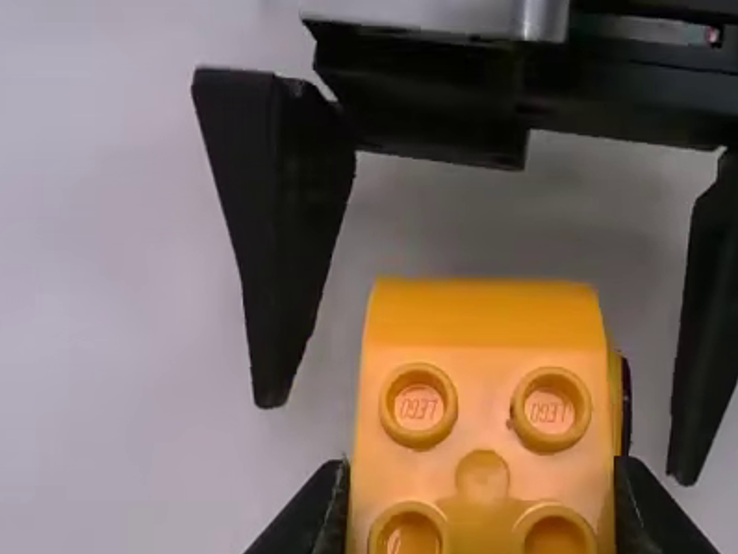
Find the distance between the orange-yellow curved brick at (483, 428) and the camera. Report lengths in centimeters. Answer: 8.8 cm.
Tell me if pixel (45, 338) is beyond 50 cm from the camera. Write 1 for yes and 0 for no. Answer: 0
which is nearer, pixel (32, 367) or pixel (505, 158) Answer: Pixel (505, 158).
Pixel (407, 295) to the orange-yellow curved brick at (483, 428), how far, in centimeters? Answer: 2.3 cm.
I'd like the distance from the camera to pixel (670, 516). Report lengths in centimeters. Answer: 7.3 cm.
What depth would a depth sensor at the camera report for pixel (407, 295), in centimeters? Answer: 10.2 cm.
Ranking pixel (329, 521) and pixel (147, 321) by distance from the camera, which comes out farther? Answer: Pixel (147, 321).
